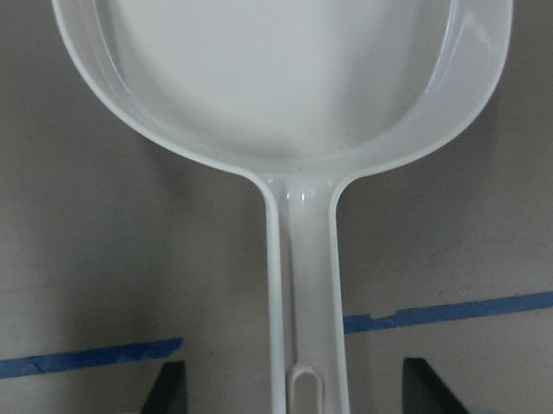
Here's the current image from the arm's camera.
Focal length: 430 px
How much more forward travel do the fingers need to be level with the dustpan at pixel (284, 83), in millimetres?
About 97 mm along the axis.
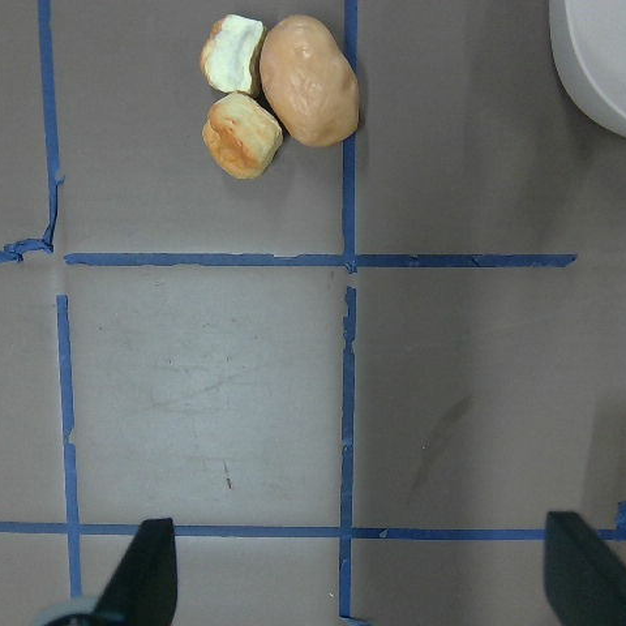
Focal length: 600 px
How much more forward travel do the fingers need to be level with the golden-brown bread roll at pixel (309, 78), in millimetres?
About 281 mm along the axis.
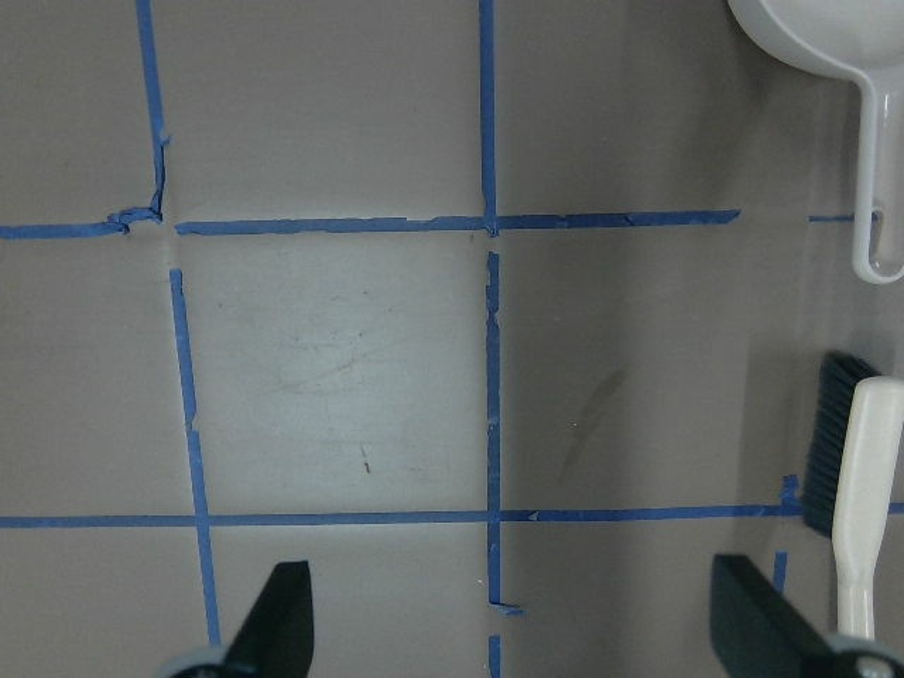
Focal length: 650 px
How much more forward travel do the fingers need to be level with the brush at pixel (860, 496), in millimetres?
About 310 mm along the axis.
